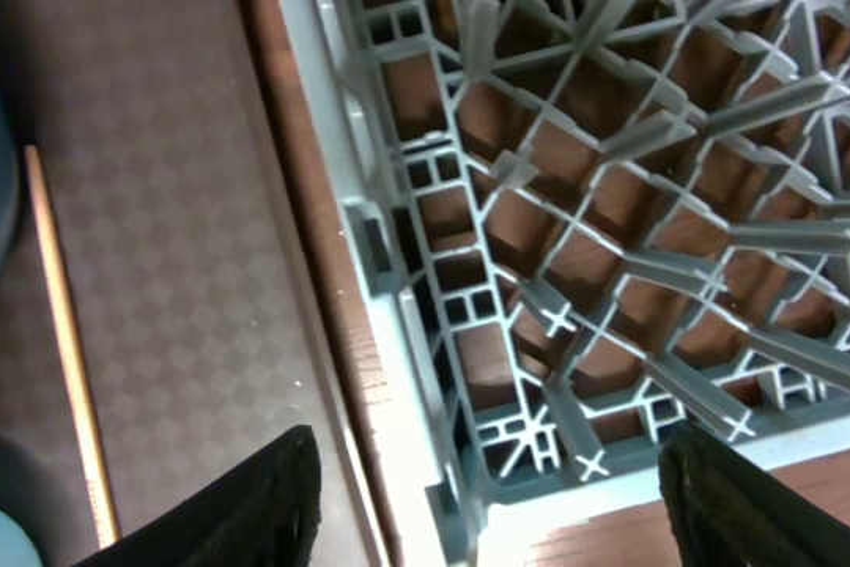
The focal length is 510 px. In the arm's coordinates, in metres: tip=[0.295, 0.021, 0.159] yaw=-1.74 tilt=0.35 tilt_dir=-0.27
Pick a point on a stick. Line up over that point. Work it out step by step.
Stick: pixel (70, 348)
Where the gripper would land: (473, 330)
Error right in the picture ≈ -0.204 m
Error up in the picture ≈ -0.012 m
Picture right, in the arm's axes = (cos(yaw), sin(yaw)) = (cos(-1.74), sin(-1.74)) = (-0.168, -0.986)
Picture up, in the arm's axes = (-sin(yaw), cos(yaw)) = (0.986, -0.168)
Move = error right × picture right + error up × picture up = -0.204 × (-0.168, -0.986) + (-0.012) × (0.986, -0.168) = (0.022, 0.203) m
Goal = tip + move = (0.295, 0.021) + (0.022, 0.203) = (0.317, 0.224) m
Length of the move = √(0.022² + 0.203²) = 0.204 m
Lined up to begin with (within 0.02 m)? 0.204 ≥ 0.02, so no
